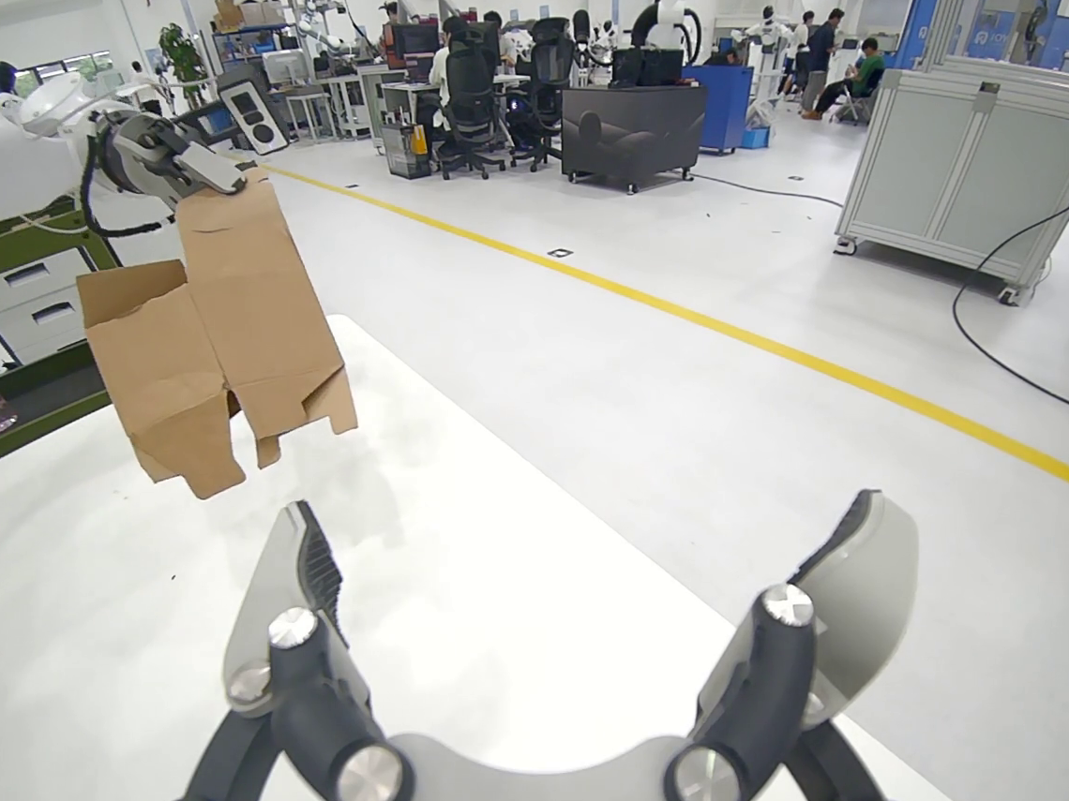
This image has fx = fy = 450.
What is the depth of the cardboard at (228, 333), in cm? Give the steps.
Physical size ≈ 15.7 cm
Edges: (105, 385), (316, 298)
Size in the image = √((316 − 105)² + (385 − 298)²) = 228 px
Distance from the camera = focal length × physical size / size in the image = 450 × 15.7 / 228 = 31.0 cm
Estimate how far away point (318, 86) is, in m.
2.48
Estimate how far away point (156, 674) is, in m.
0.31
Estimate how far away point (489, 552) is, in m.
0.39
